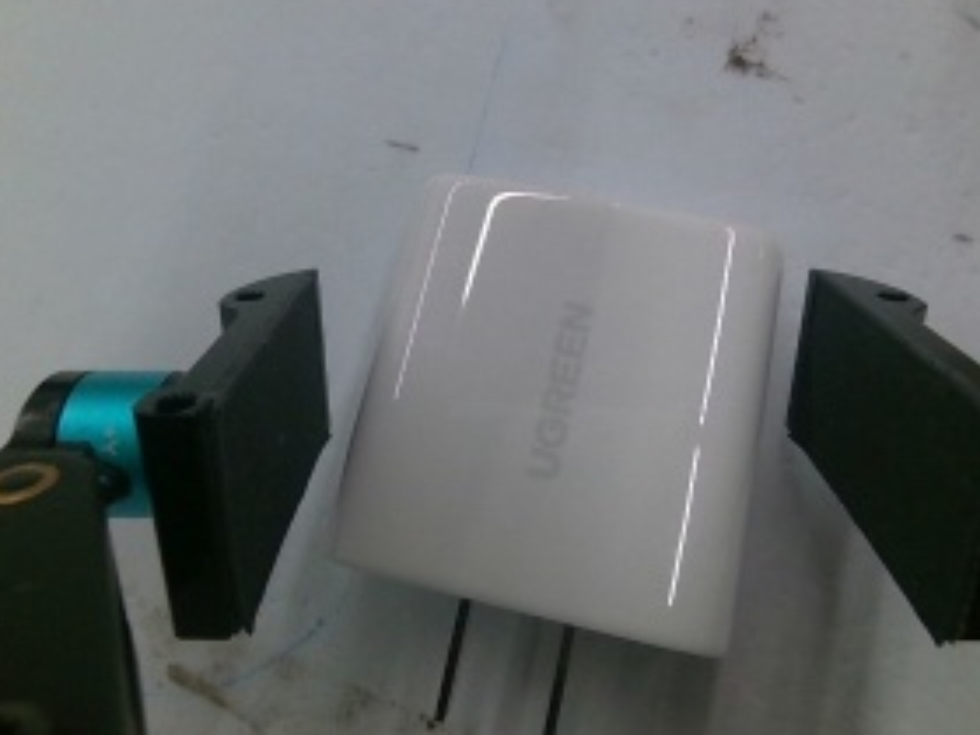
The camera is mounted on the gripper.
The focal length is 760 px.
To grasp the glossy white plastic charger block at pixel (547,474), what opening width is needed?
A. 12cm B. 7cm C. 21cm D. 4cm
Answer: D. 4cm
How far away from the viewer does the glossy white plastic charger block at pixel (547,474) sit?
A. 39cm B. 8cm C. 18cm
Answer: B. 8cm
